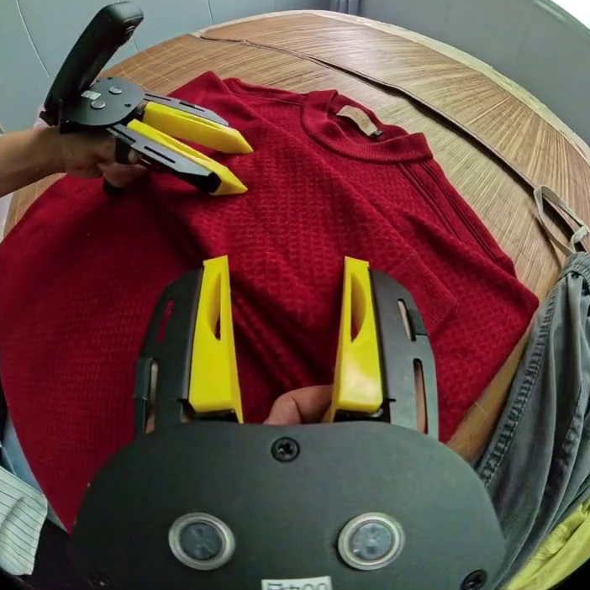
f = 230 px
Tell me the distance from the viewpoint to pixel (201, 105). (Unit: inches) Leave out the unit.
10.7
Can you tell me which is farther away, pixel (169, 183) or pixel (183, 401)?
pixel (169, 183)
what depth is pixel (185, 236) at
(Unit: inches) Leave out the unit.
7.9
What is the depth value of pixel (421, 115)? (Unit: inches) Leave out the unit.
11.5
Depth to pixel (315, 329), please. (Unit: inches) Leave out the unit.
6.3
What's the distance to pixel (369, 126) from the camera position? (Unit: inches) Leave out the unit.
10.2
